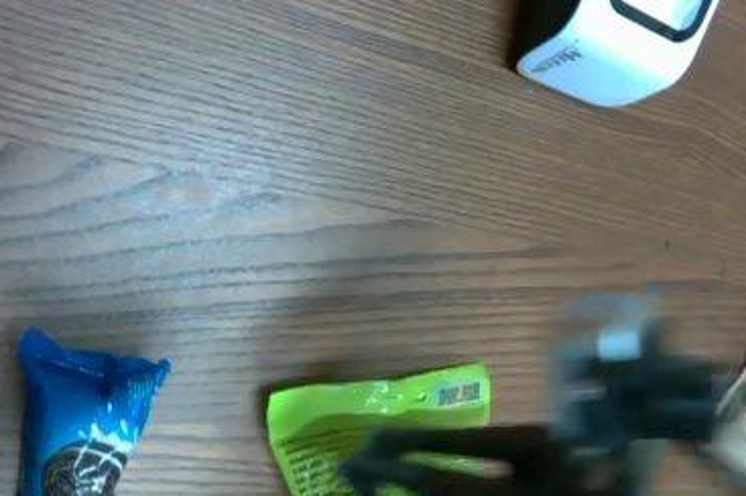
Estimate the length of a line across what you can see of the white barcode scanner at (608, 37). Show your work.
True size ≈ 10.7 cm
Opposite edges: (511, 37), (704, 37)
Size in the image = 704 - 511 = 193 px
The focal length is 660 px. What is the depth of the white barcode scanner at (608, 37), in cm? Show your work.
Depth = focal length * true size / size in the image = 660 * 10.7 / 193 = 36.6 cm
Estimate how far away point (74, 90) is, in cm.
28.3
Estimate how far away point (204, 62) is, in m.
0.307
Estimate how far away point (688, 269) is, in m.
0.484
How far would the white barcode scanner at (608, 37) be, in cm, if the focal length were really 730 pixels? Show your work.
Depth = focal length * true size / size in the image = 730 * 10.7 / 193 = 40.5 cm
